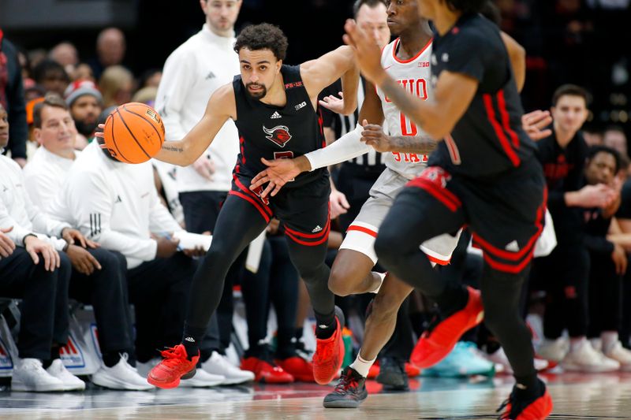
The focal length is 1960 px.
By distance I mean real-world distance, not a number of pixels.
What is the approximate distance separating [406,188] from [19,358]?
494cm

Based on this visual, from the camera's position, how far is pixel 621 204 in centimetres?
2145

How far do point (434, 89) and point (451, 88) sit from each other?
1.02 feet

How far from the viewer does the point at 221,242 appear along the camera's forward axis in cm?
1127

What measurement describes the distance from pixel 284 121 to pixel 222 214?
0.72 meters

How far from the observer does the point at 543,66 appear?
91.4ft

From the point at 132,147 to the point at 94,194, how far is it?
2882mm

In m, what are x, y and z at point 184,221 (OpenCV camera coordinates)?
(-1.04, 0.09, 15.62)

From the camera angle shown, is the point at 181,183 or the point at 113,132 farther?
the point at 181,183

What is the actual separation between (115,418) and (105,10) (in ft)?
57.5

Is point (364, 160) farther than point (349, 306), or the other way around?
point (349, 306)

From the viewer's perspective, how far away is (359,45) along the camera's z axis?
28.9ft

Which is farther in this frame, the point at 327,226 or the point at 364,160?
the point at 364,160

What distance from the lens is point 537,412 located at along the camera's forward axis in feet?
30.7

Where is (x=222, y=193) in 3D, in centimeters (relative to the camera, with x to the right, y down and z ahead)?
(-72, -13, 1518)

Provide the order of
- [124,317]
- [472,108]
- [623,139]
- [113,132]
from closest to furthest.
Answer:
[472,108]
[113,132]
[124,317]
[623,139]

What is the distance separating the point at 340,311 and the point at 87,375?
2.48 metres

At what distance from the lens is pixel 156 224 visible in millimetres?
15461

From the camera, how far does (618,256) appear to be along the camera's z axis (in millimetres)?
20062

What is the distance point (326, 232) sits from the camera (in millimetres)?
12344

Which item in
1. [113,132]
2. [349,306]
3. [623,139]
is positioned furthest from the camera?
[623,139]

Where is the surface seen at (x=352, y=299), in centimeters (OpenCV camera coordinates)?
(37, 89, 1931)

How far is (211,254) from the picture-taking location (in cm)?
1123
